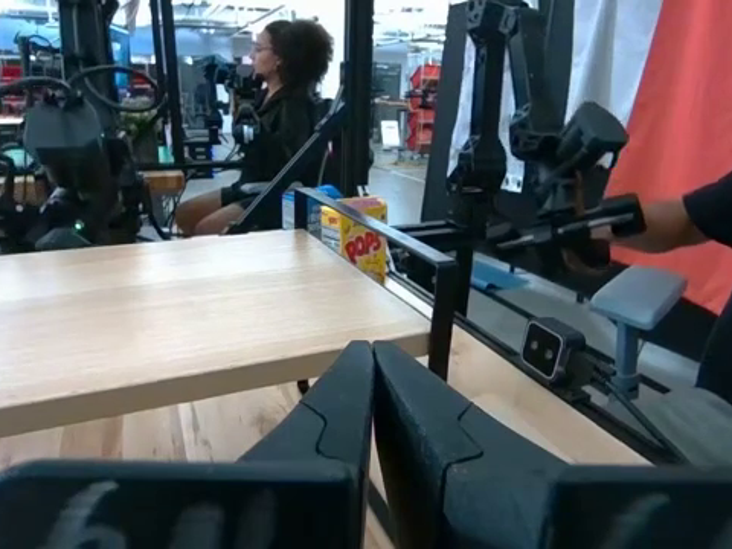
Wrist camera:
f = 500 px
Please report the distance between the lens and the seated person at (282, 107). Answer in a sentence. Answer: It's 1.74 metres away.
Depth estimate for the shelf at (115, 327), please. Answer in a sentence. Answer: I'd estimate 0.21 metres.
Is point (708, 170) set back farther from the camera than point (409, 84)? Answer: no
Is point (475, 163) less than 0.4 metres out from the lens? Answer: no
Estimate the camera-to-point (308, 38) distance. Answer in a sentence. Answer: Point (308, 38) sits about 1.69 metres away.
